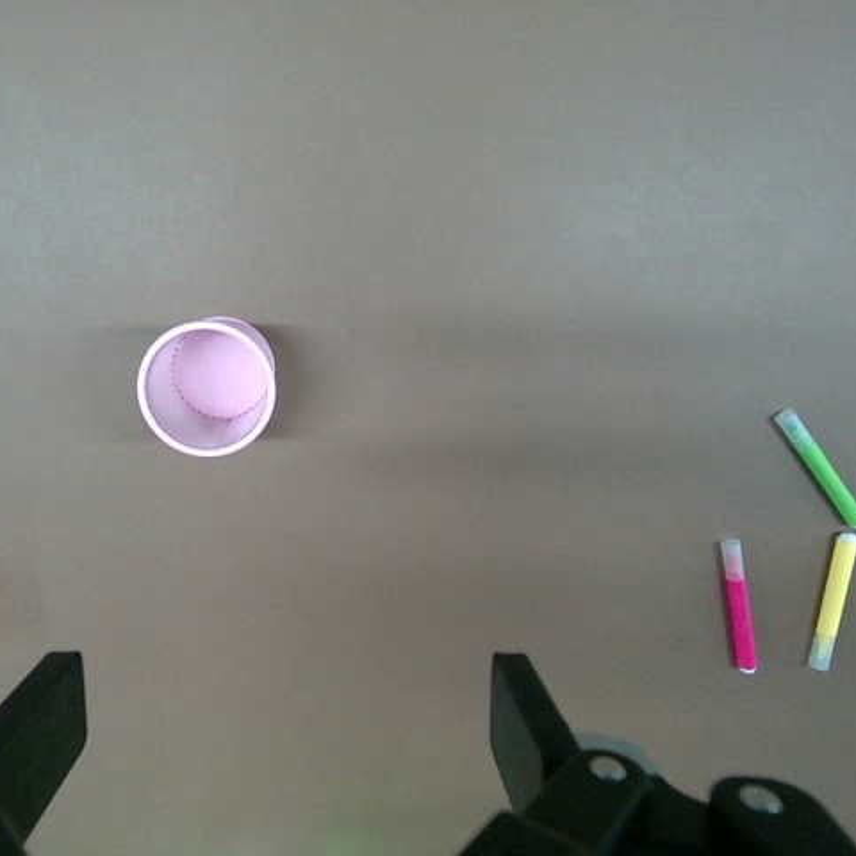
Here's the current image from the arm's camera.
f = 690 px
How far do the arm's fingertips sit from the pink cup? A rough figure will do. Reply in plain English. -> I'd put it at 403 mm.
